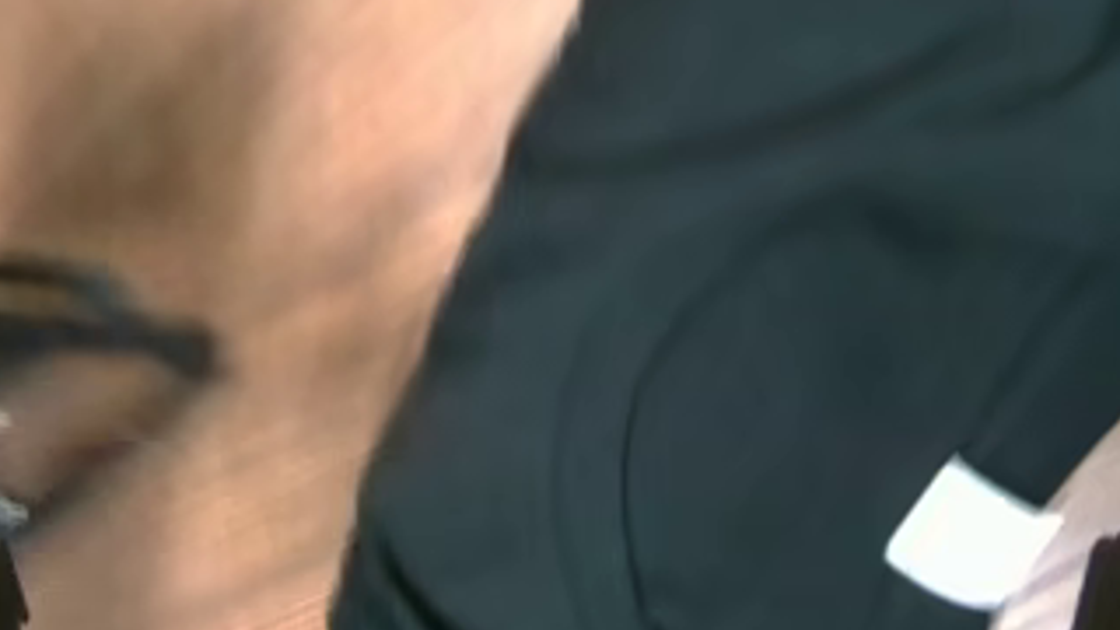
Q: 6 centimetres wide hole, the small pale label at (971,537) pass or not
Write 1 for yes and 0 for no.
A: 1
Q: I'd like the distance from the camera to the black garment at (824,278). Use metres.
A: 0.295 metres
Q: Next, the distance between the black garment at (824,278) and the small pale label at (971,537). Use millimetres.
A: 74 millimetres
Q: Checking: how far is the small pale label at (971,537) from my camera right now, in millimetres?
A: 284 millimetres
